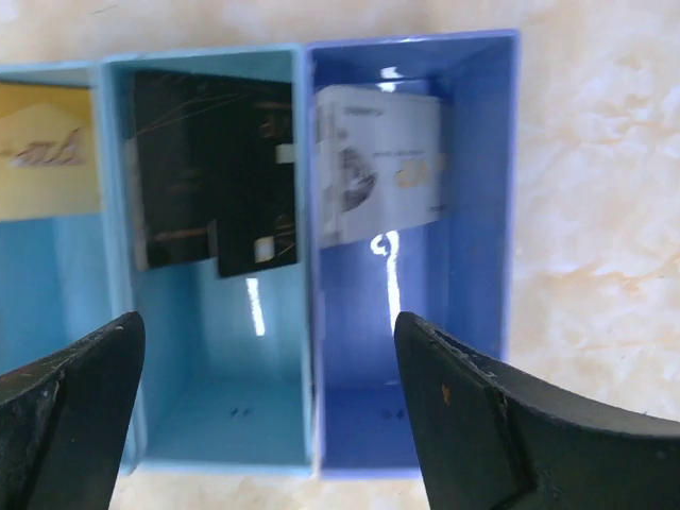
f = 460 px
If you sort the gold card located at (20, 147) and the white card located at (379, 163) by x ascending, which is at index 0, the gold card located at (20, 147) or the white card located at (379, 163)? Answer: the gold card
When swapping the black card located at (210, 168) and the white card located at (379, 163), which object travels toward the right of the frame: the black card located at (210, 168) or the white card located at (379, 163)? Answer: the black card
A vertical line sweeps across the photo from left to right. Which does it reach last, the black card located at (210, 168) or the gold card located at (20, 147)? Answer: the black card
